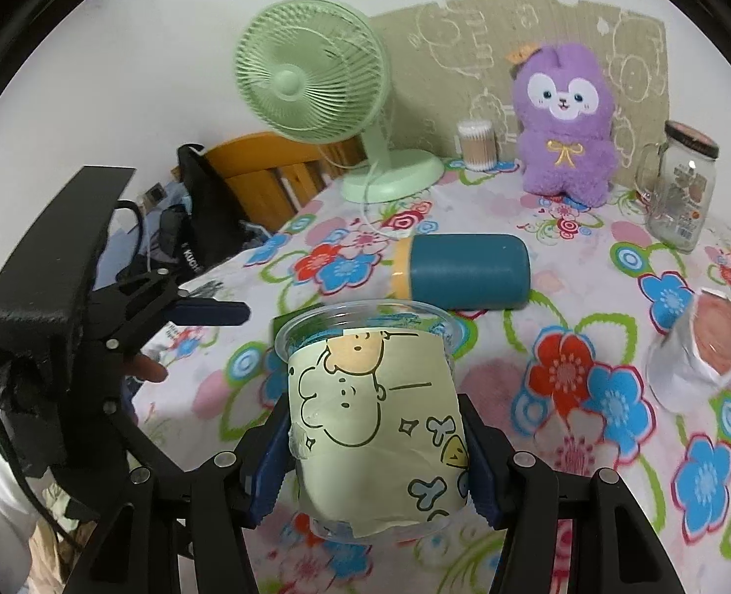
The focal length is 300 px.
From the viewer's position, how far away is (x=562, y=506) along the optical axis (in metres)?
0.055

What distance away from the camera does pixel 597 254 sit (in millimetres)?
240

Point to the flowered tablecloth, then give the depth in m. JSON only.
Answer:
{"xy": [588, 395], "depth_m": 0.161}

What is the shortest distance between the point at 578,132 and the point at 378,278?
29.0 cm

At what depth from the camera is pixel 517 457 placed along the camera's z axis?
7.0 centimetres

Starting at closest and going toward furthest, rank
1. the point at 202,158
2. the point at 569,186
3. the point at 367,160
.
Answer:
the point at 569,186 → the point at 367,160 → the point at 202,158

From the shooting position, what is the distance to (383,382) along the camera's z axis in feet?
0.277

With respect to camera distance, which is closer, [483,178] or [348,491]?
[348,491]

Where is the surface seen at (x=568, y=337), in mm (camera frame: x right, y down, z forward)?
(157, 28, 196)

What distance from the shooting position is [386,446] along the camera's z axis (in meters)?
0.076

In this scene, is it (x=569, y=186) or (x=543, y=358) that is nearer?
(x=543, y=358)

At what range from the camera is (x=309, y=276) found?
0.352 meters

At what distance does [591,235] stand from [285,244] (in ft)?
1.302

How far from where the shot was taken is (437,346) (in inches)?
3.84

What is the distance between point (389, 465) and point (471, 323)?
0.603 ft

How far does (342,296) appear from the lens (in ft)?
1.015

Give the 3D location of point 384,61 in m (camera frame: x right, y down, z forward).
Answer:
(0.018, -0.257, 0.256)

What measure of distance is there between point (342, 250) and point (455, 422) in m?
0.301

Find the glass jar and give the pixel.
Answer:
(681, 183)

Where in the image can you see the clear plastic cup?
[371,420]
